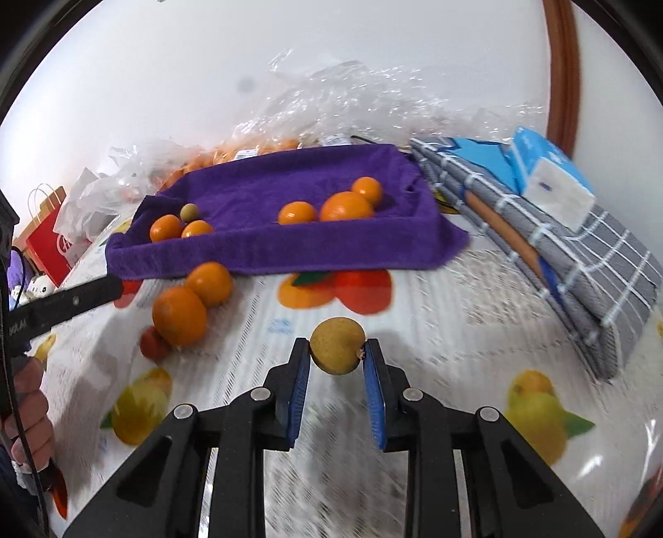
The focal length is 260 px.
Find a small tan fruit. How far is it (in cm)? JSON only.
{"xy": [337, 340], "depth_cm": 11.2}
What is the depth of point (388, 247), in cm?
18.1
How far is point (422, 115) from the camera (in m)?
0.356
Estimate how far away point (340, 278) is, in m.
0.190
